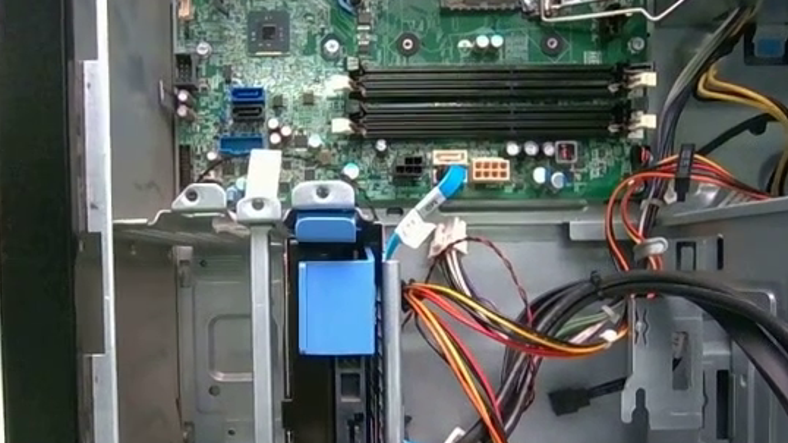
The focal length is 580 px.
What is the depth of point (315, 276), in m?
0.161
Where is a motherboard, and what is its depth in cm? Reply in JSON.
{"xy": [384, 53], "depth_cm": 29.9}
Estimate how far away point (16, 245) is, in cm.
14.5
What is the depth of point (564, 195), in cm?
30.4
